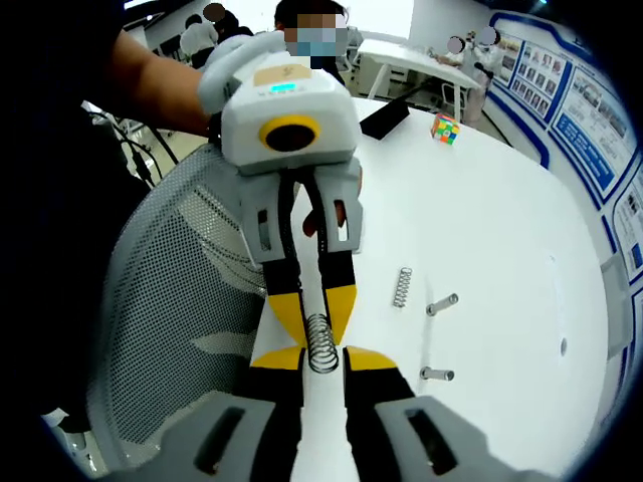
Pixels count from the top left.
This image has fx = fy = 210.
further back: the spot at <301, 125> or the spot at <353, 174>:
The spot at <353, 174>
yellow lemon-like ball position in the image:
No yellow lemon-like ball in this image
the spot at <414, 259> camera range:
279 millimetres
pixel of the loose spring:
<402, 286>
